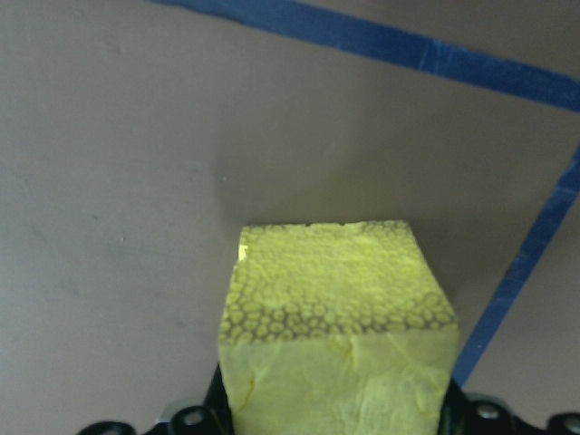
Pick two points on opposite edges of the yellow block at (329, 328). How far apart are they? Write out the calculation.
True size ≈ 6.1 cm
Endpoints: (219, 328), (459, 328)
Size in the image = 459 − 219 = 240 px
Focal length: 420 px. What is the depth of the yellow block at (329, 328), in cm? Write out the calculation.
Distance = focal length × true size ÷ size in the image = 420 × 6.1 ÷ 240 = 10.7 cm
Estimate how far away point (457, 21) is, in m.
0.12
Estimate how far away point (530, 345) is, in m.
0.18
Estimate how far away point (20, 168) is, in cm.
14.2
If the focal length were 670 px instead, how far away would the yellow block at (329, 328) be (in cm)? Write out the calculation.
Distance = focal length × true size ÷ size in the image = 670 × 6.1 ÷ 240 = 17.0 cm
